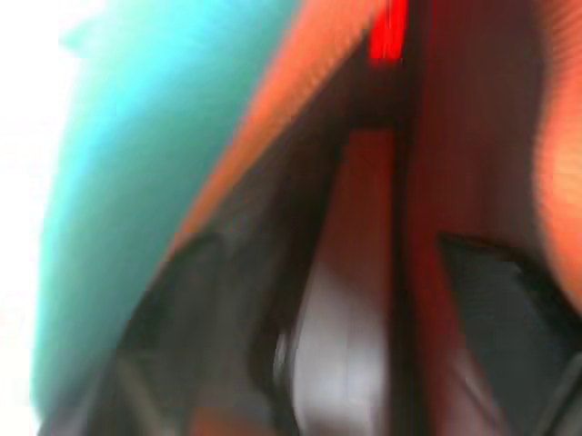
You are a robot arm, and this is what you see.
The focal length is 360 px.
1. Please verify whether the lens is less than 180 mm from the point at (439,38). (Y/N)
Y
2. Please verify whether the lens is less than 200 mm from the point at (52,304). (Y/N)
Y
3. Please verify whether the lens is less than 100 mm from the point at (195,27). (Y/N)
Y
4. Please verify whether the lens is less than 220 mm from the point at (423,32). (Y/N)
Y
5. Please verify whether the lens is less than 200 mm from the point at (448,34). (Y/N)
Y
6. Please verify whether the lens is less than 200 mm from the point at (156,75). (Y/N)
Y
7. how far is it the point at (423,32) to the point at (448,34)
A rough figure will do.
about 20 mm
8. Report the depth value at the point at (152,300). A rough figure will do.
about 79 mm
